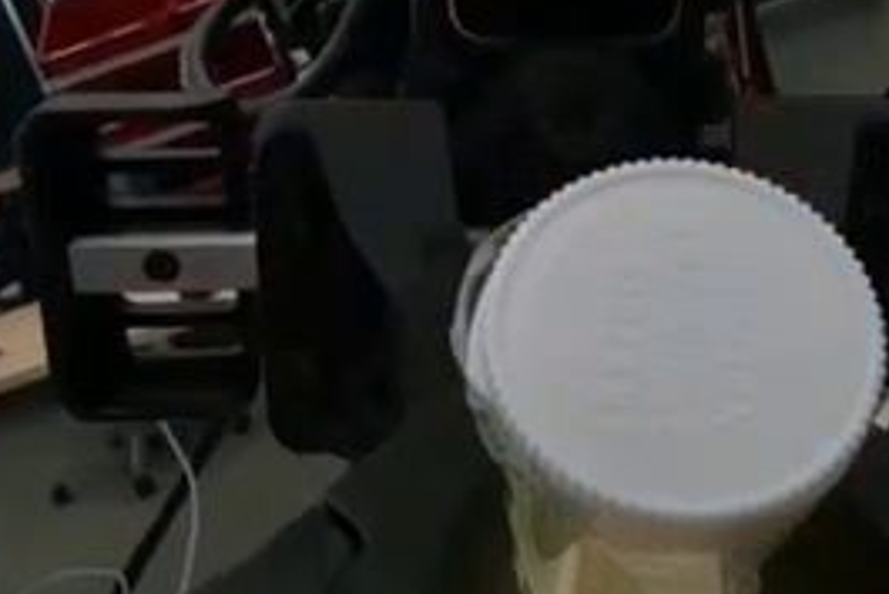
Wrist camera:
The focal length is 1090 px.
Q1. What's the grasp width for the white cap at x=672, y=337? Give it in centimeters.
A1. 2.6 cm

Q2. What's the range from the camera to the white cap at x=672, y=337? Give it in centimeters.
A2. 7.0 cm

